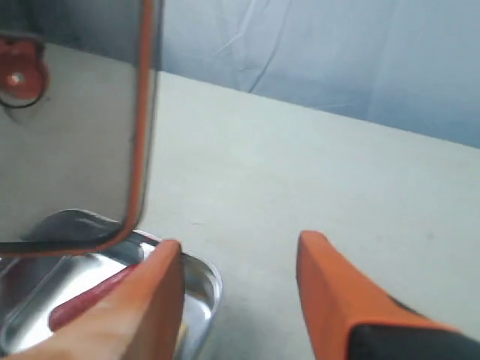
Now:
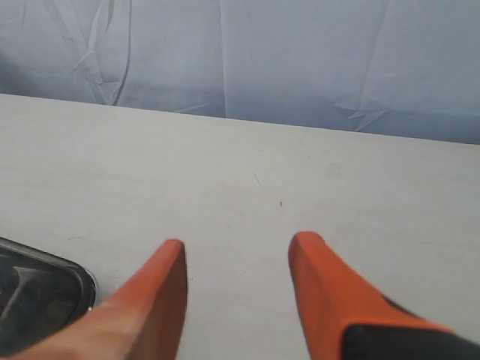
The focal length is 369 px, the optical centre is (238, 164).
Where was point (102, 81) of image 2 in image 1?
[243, 67]
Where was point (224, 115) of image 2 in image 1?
[366, 117]
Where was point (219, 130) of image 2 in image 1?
[362, 137]
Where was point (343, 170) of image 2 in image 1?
out of view
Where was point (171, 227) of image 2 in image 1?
[297, 236]
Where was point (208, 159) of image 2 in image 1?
[347, 167]
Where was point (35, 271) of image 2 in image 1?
hidden
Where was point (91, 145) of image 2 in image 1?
[226, 131]
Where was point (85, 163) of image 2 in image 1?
[218, 147]
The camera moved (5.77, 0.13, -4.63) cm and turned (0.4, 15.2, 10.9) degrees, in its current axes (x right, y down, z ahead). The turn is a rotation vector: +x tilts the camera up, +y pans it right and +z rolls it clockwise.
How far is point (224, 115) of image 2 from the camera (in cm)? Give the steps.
In image 1: (366, 117)
Lens distortion: small
With the camera's turn undone = (366, 117) rotated by (-0.4, -15.2, -10.9) degrees = (254, 109)
Shift in x = 254 - 224 = 30 px
Pixels from centre = 254 - 238 = 16 px
Depth = (focal length × move right - pixels from centre × move ahead) / shift = (369 × 5.77 - 16 × (-4.63)) / 30 = (2129.13 - (-74.08)) / 30 = 2203.21 / 30 = 73.4 cm
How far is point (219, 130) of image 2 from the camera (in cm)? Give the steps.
In image 1: (362, 137)
Lens distortion: small
With the camera's turn undone = (362, 137) rotated by (-0.4, -15.2, -10.9) degrees = (254, 128)
Shift in x = 254 - 219 = 35 px
Pixels from centre = 254 - 238 = 16 px
Depth = (focal length × move right - pixels from centre × move ahead) / shift = (369 × 5.77 - 16 × (-4.63)) / 35 = (2129.13 - (-74.08)) / 35 = 2203.21 / 35 = 62.9 cm
